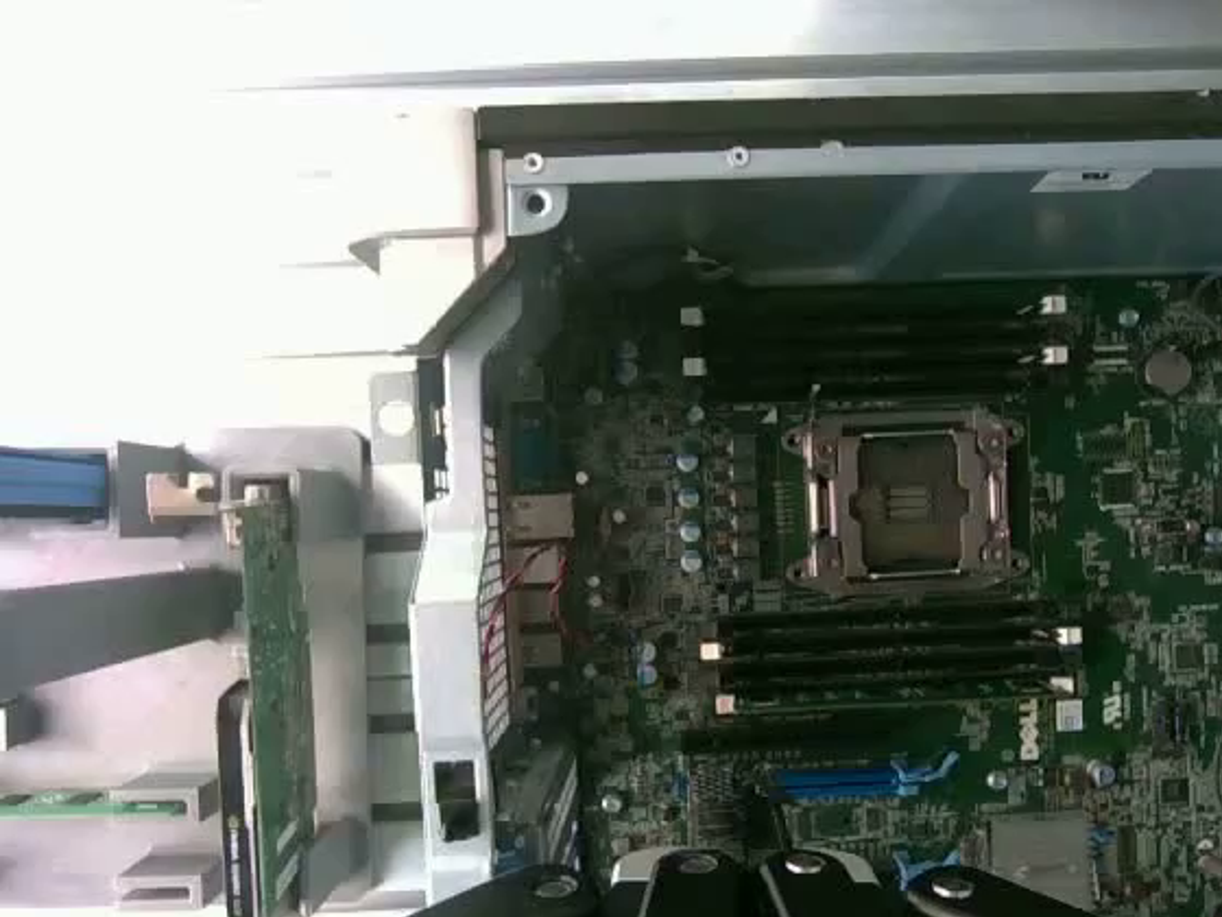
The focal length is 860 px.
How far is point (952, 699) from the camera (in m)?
0.36
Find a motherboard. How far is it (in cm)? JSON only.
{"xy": [876, 557], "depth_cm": 35.9}
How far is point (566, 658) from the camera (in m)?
0.35
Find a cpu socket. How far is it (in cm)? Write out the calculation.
Pixel: (904, 485)
Edge pixels: (808, 506), (1006, 500)
Apparent size = sqrt((1006 - 808)**2 + (506 - 500)**2) = 198 px
Real size ~ 8.3 cm
Distance from the camera = focal length * real size / apparent size = 860 * 8.3 / 198 = 36.1 cm
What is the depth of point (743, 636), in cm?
35.5
